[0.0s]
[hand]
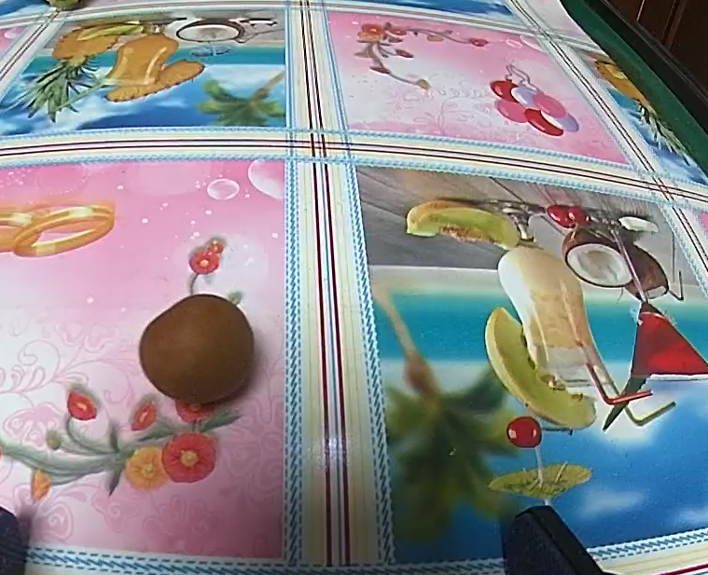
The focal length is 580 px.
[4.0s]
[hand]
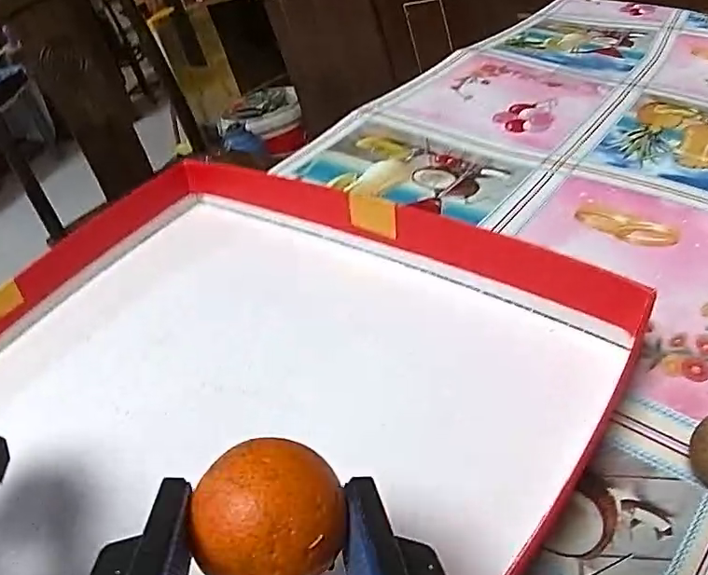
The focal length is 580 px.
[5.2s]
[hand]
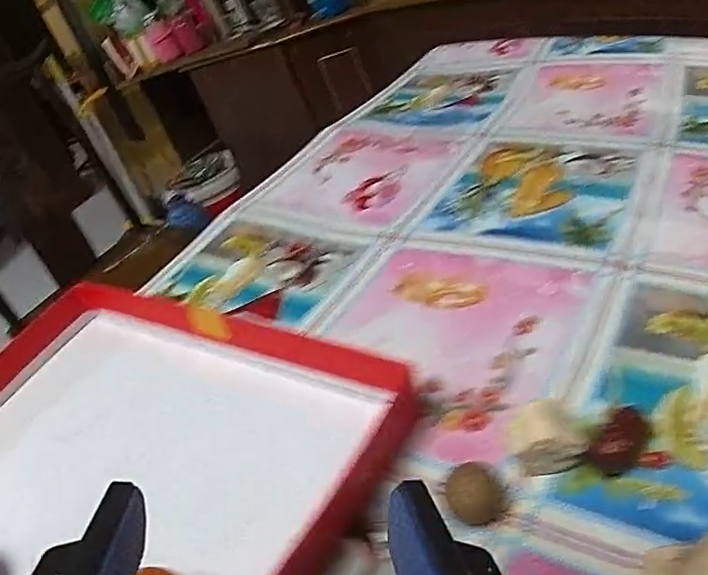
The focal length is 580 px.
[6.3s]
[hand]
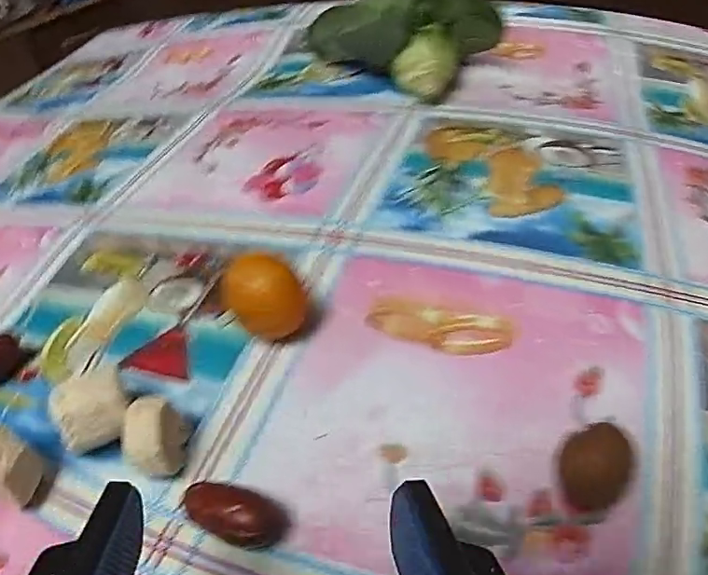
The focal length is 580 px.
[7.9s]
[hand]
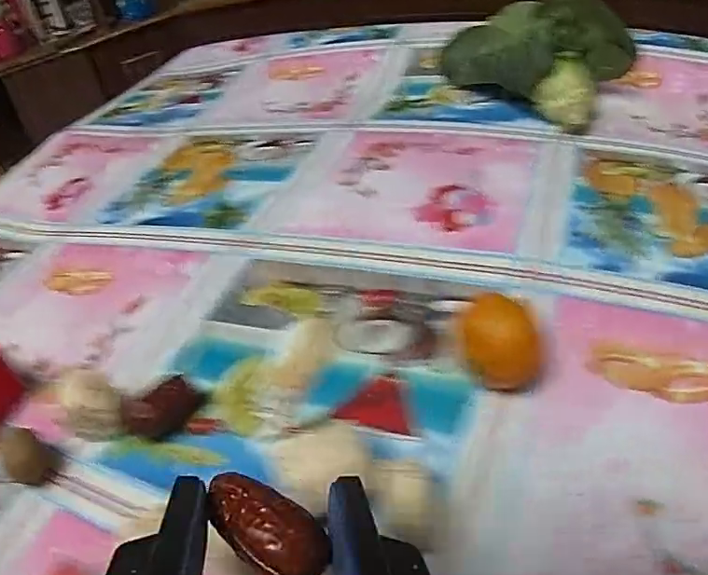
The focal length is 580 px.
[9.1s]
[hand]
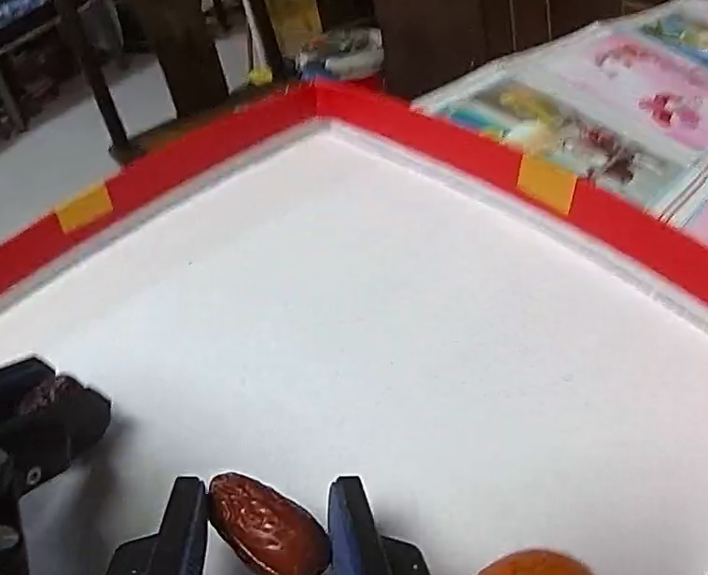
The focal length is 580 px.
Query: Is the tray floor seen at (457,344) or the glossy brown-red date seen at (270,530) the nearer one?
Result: the glossy brown-red date
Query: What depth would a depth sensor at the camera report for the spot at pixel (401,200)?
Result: 238 mm
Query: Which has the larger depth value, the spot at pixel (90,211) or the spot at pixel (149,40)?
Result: the spot at pixel (149,40)
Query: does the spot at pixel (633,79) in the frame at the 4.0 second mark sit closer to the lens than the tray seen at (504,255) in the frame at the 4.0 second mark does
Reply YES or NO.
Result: NO
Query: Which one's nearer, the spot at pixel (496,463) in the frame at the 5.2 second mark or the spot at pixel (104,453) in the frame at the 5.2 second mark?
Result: the spot at pixel (496,463) in the frame at the 5.2 second mark
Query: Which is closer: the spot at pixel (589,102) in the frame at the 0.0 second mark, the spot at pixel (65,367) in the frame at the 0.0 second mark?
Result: the spot at pixel (65,367) in the frame at the 0.0 second mark
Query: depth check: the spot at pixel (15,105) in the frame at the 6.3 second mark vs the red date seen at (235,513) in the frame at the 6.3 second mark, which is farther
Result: the spot at pixel (15,105) in the frame at the 6.3 second mark
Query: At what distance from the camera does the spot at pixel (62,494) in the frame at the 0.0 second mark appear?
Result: 104 mm
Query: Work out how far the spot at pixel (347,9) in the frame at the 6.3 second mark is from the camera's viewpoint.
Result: 386 mm
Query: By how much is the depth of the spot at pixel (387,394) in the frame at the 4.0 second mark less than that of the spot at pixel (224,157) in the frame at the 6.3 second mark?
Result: 139 mm
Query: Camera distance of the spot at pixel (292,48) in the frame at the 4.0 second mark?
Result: 1617 mm
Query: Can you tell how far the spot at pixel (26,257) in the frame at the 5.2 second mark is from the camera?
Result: 3027 mm
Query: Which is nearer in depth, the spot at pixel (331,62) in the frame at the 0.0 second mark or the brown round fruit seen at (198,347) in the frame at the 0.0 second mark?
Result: the brown round fruit seen at (198,347) in the frame at the 0.0 second mark
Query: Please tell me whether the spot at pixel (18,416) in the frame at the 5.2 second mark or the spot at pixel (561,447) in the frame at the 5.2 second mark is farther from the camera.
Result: the spot at pixel (18,416) in the frame at the 5.2 second mark
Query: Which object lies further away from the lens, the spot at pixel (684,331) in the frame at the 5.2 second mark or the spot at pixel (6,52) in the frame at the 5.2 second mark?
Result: the spot at pixel (6,52) in the frame at the 5.2 second mark
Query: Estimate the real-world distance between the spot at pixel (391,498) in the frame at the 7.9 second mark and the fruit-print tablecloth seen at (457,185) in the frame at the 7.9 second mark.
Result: 200 mm
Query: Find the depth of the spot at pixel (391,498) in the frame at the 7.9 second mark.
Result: 143 mm
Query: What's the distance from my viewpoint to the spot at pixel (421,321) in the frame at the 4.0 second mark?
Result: 217 mm
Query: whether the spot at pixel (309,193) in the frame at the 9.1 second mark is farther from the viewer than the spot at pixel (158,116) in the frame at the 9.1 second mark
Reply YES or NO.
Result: NO
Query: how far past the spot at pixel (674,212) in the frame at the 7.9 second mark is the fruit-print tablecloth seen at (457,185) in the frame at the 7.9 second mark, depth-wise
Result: 42 mm
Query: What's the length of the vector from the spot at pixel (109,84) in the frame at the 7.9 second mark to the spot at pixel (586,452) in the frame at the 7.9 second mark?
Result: 1526 mm
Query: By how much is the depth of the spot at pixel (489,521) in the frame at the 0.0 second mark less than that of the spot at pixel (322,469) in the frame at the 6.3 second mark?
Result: 53 mm
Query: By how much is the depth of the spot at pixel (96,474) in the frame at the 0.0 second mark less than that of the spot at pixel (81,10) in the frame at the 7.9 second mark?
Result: 1322 mm
